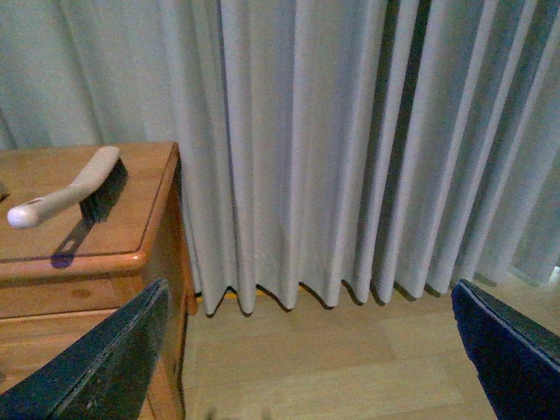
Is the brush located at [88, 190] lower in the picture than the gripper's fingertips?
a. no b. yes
a. no
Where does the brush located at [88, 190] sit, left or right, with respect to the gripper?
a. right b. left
b. left
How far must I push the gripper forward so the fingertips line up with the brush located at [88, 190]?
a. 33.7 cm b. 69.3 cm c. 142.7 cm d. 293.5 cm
a. 33.7 cm
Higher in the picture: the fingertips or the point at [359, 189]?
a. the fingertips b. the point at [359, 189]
b. the point at [359, 189]
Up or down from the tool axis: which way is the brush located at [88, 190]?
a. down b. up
a. down
